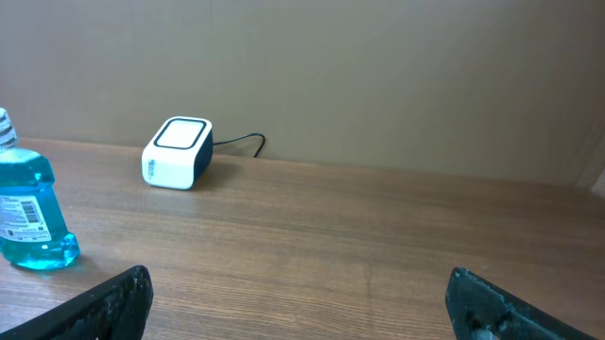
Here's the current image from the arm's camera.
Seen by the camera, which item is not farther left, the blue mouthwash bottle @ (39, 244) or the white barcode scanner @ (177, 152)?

the white barcode scanner

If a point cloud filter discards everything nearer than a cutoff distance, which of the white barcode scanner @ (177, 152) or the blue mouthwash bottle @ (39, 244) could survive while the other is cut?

the white barcode scanner

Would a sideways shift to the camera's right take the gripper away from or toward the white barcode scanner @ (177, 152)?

away from

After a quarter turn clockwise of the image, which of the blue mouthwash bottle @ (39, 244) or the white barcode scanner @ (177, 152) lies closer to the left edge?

the blue mouthwash bottle

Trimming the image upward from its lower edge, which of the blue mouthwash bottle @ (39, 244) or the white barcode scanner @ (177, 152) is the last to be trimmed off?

the white barcode scanner

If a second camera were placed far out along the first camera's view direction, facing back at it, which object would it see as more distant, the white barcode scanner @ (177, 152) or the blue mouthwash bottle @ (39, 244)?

the blue mouthwash bottle

